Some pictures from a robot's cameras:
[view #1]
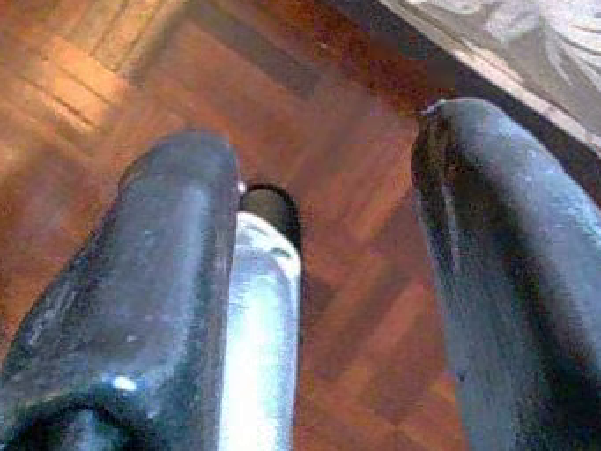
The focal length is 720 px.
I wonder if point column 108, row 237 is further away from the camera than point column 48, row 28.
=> no
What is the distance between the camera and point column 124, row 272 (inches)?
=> 2.5 inches
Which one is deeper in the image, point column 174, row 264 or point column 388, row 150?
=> point column 388, row 150
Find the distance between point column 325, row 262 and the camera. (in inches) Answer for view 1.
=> 26.4 inches
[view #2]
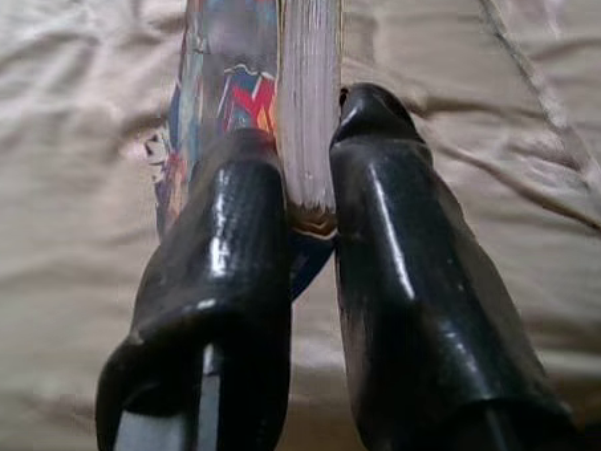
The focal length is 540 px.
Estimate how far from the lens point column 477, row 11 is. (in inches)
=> 22.2 inches
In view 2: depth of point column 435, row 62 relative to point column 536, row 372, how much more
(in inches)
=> 17.5 inches
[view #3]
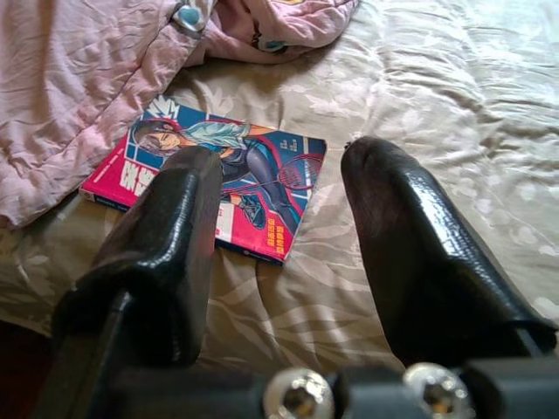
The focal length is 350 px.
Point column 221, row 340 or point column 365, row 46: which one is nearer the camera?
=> point column 221, row 340
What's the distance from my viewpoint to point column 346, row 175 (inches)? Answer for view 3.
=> 3.9 inches
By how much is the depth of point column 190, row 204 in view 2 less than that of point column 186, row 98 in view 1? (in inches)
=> 22.3 inches
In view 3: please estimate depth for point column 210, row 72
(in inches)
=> 18.6 inches
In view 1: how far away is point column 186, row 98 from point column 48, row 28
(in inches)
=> 5.2 inches
